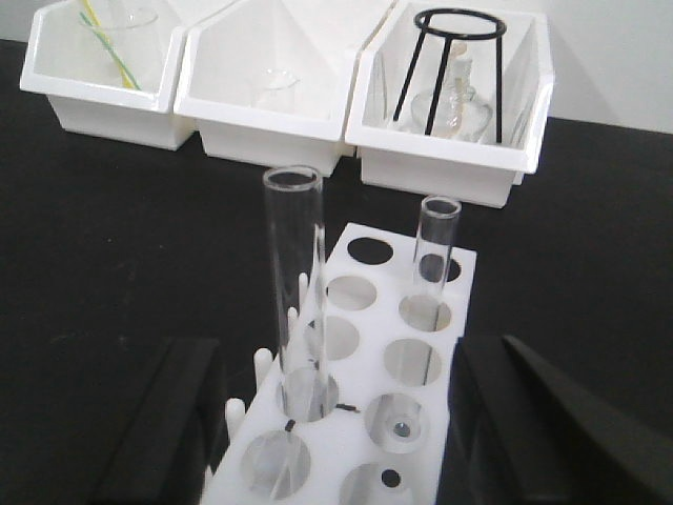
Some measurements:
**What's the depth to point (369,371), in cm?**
20.0 cm.

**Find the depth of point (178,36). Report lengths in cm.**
45.9 cm.

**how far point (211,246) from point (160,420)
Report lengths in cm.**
32.8 cm.

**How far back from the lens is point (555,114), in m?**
0.604 m.

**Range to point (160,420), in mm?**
82 mm.

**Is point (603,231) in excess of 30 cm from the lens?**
Yes.

